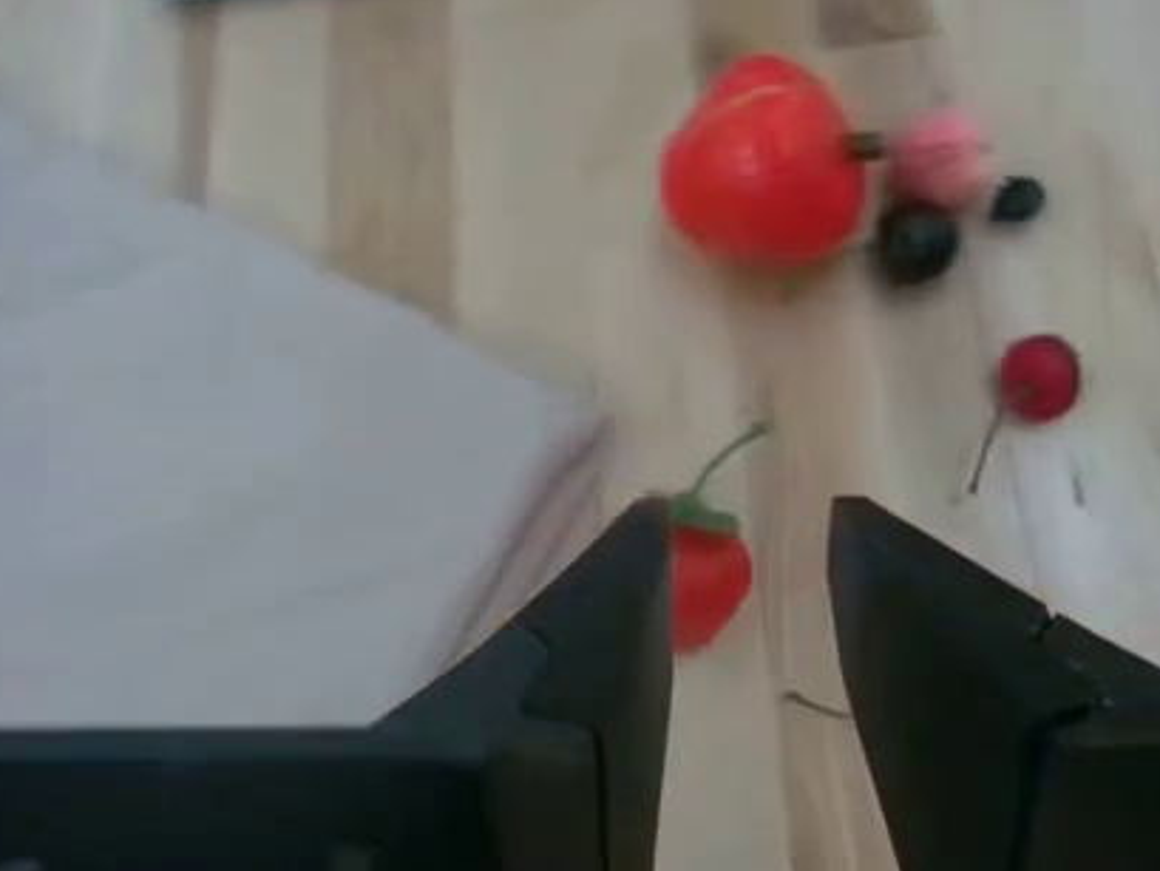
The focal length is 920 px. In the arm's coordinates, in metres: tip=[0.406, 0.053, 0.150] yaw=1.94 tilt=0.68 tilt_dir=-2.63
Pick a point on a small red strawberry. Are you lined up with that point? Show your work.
Small red strawberry: pixel (704, 577)
Where the gripper would land if it went straight down: (768, 612)
Gap right in the picture ≈ -0.015 m
Gap up in the picture ≈ 0.007 m
Picture right, in the arm's axes = (cos(yaw), sin(yaw)) = (cos(1.94), sin(1.94)) = (-0.361, 0.933)
Picture up, in the arm's axes = (-sin(yaw), cos(yaw)) = (-0.933, -0.361)
Move = gap right · picture right + gap up · picture up = -0.015 · (-0.361, 0.933) + 0.007 · (-0.933, -0.361) = (-0.001, -0.017) m
Goal = tip + move = (0.406, 0.053) + (-0.001, -0.017) = (0.405, 0.036) m
Distance to move = √((-0.001)² + (-0.017)²) = 0.017 m
Lined up (within 0.02 m)? 0.017 < 0.02, so yes
